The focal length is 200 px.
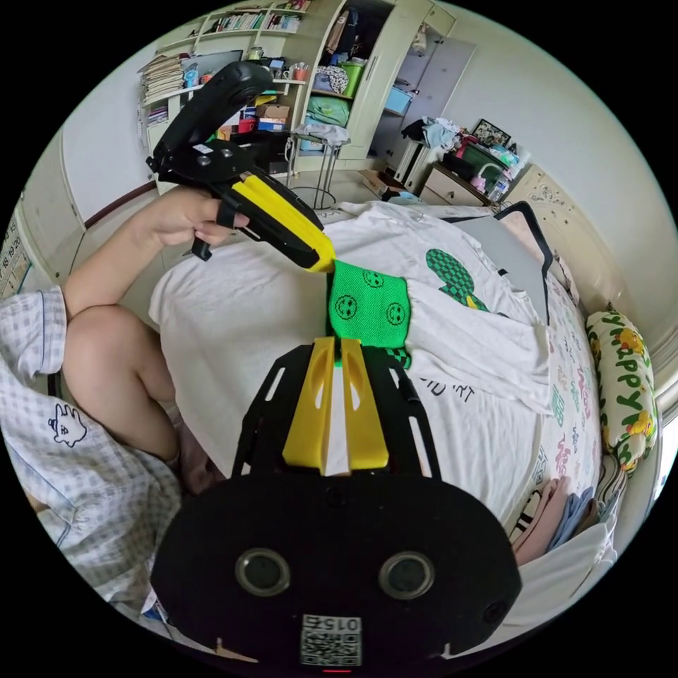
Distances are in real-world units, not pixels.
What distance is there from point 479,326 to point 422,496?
354mm

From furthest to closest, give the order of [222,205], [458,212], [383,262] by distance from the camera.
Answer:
[458,212]
[383,262]
[222,205]

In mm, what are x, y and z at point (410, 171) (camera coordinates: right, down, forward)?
(701, -1680, 1451)

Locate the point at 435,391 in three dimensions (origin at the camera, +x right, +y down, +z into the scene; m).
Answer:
(0.126, 0.064, 0.238)

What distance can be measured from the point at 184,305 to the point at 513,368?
1.791 feet

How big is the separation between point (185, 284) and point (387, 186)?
1960 millimetres

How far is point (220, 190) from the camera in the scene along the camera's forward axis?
11.4 cm

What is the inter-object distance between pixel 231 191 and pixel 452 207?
104.4 cm

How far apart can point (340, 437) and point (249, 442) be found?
0.472ft

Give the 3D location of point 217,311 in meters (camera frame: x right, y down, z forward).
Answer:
(-0.147, -0.038, 0.212)

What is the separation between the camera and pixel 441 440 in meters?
0.21

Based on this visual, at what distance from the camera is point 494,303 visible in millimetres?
380

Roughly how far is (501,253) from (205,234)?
3.049ft

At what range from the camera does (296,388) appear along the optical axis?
0.08 m

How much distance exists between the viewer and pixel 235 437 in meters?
0.17

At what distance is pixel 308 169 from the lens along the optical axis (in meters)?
1.59

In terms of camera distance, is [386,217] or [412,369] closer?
[412,369]

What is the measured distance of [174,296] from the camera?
8.08 inches

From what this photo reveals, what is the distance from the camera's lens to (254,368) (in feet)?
0.65

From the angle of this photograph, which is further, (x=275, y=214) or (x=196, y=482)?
(x=196, y=482)

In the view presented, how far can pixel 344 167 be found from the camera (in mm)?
1789

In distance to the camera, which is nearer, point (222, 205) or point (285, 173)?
point (222, 205)

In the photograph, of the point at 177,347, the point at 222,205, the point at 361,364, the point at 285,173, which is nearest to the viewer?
the point at 361,364
